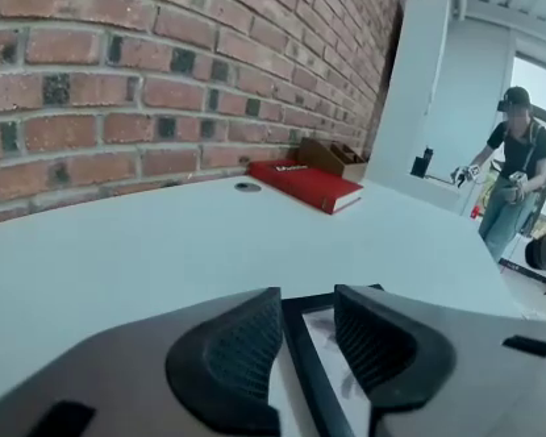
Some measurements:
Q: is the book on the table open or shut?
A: it's shut
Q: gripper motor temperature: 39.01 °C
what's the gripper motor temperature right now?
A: the gripper motor is at 39.01 °C.
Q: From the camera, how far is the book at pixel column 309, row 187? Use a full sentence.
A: The book at pixel column 309, row 187 has a depth from the camera of 15.1 inches.
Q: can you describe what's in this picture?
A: a gripper is over a white table with a black-framed item between its fingers, a red book and a brown box sit by a brick wall, and a person wearing gloves and headgear stands off to the right.
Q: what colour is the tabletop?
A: white
